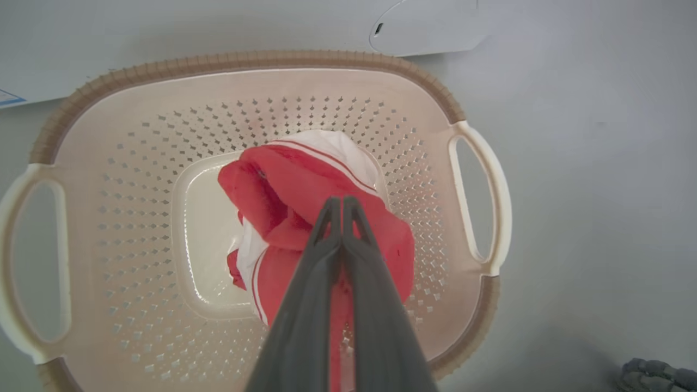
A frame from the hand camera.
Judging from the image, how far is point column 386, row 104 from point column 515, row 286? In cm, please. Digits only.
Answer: 31.0
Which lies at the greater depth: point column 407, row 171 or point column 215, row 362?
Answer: point column 407, row 171
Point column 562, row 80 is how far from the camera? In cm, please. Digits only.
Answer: 41.9
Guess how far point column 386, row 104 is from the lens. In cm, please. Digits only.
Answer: 25.2
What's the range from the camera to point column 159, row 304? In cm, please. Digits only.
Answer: 23.8
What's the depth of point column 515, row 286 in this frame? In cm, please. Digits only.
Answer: 36.3
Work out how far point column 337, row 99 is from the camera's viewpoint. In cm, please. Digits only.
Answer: 24.7
